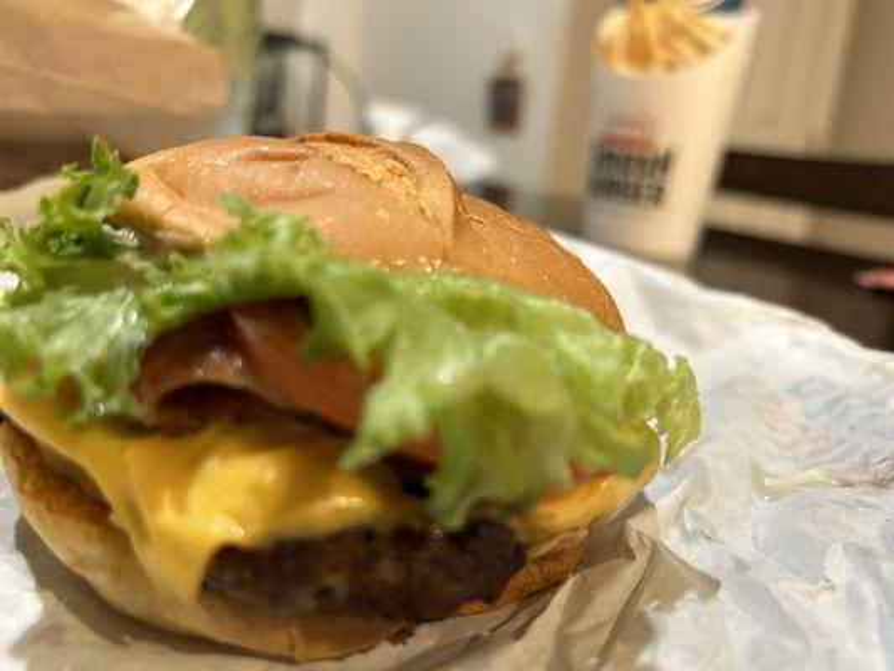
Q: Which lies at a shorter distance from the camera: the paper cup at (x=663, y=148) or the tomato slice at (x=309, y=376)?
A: The tomato slice
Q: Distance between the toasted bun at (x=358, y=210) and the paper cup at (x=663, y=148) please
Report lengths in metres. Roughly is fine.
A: Approximately 0.31 meters
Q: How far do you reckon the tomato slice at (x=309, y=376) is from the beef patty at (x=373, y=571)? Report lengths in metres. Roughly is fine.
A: Approximately 0.04 meters
